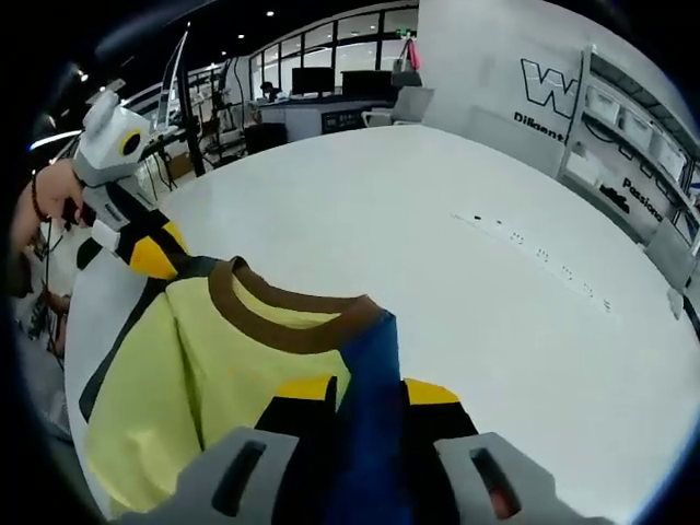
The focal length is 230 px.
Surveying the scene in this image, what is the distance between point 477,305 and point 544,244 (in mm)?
188

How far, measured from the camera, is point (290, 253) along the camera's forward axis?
0.696ft

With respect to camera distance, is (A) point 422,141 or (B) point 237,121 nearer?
(A) point 422,141

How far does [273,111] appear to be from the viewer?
1.81 m

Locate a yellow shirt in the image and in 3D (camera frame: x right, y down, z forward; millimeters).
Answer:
[219, 362], at (-92, 57, 118)

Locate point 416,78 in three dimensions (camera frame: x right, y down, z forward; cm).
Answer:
(51.9, -192.1, 161.9)

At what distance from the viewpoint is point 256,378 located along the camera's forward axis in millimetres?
110

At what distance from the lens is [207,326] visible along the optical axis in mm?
132

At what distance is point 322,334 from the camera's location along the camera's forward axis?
144mm

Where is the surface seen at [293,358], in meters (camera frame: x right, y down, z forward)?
(-0.042, 0.051, 0.128)

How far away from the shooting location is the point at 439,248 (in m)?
0.23

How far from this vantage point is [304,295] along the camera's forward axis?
170mm

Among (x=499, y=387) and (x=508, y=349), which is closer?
(x=499, y=387)

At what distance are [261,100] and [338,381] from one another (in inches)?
201.71

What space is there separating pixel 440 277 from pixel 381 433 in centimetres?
14.4

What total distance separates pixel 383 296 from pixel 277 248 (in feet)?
0.38

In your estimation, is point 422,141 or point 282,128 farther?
point 282,128

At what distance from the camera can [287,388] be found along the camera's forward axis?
3.39 inches
